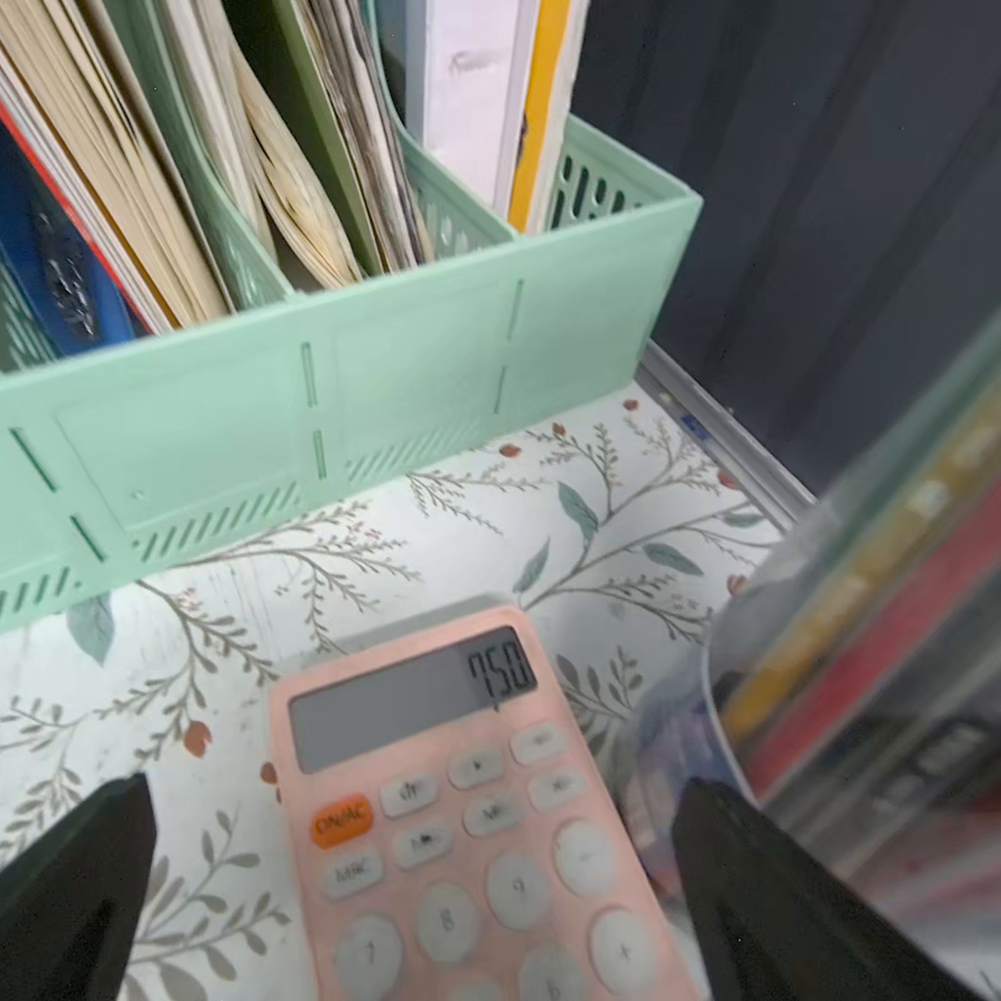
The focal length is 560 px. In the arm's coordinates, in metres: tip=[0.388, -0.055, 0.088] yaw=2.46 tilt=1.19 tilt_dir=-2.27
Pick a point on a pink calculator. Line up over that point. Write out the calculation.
Pink calculator: at (468, 832)
Where the gripper would land: (413, 891)
Gap right in the picture ≈ 0.016 m
Gap up in the picture ≈ 0.013 m
Picture right, in the arm's axes = (cos(yaw), sin(yaw)) = (cos(2.46), sin(2.46)) = (-0.777, 0.630)
Picture up, in the arm's axes = (-sin(yaw), cos(yaw)) = (-0.630, -0.777)
Move = gap right × picture right + gap up × picture up = 0.016 × (-0.777, 0.630) + 0.013 × (-0.630, -0.777) = (-0.021, 0.000) m
Goal = tip + move = (0.388, -0.055) + (-0.021, 0.000) = (0.367, -0.055) m
Distance to move = √((-0.021)² + 0.000²) = 0.021 m
Lined up to begin with (within 0.02 m)? 0.021 ≥ 0.02, so no
